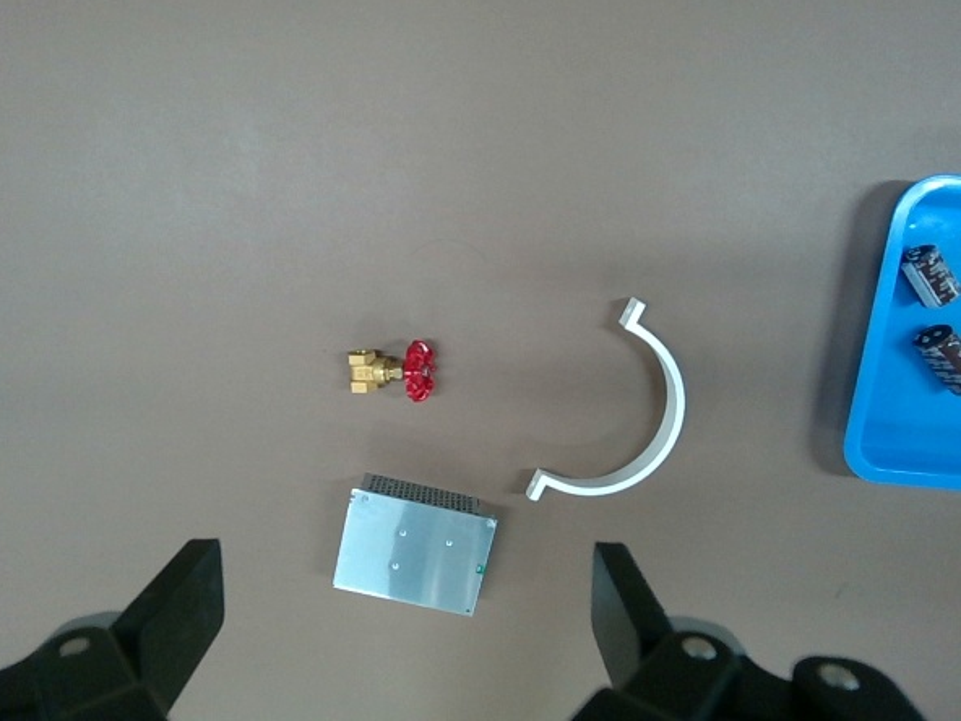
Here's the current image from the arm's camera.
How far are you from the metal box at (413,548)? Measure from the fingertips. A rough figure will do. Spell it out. four hundred eleven millimetres
